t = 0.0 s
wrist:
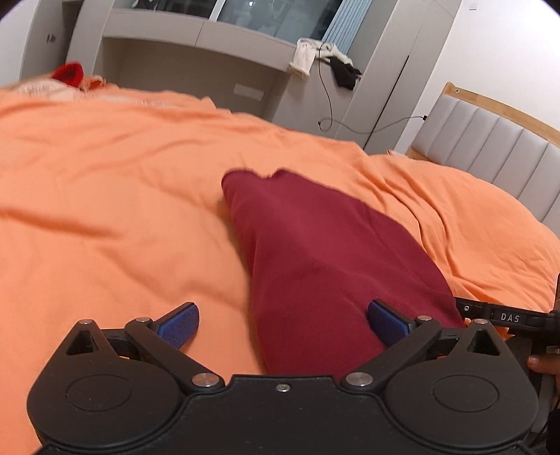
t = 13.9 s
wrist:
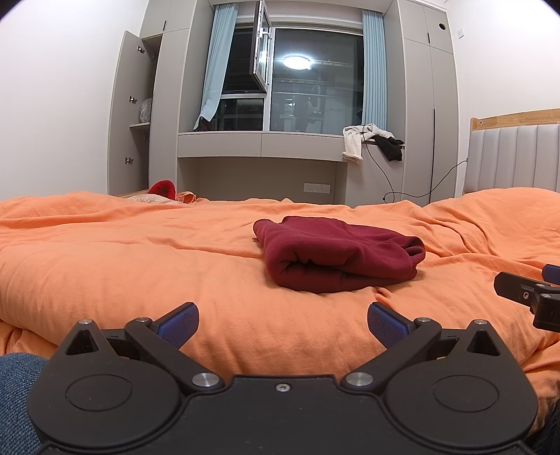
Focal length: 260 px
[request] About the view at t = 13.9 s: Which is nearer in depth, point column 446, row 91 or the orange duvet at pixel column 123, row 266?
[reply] The closer one is the orange duvet at pixel column 123, row 266.
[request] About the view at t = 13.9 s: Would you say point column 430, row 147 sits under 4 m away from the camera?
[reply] Yes.
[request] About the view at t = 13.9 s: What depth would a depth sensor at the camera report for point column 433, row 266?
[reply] It's 0.413 m away.
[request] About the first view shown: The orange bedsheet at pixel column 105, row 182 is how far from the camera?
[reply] About 0.215 m.
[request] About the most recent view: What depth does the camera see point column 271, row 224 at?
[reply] I'd say 0.440 m.
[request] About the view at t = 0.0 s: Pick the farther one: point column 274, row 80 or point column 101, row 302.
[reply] Point column 274, row 80, it's more distant.
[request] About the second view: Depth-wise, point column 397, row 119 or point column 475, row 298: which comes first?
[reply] Looks like point column 475, row 298.
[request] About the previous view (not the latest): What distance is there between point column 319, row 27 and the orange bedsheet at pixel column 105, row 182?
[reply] About 2.744 m.
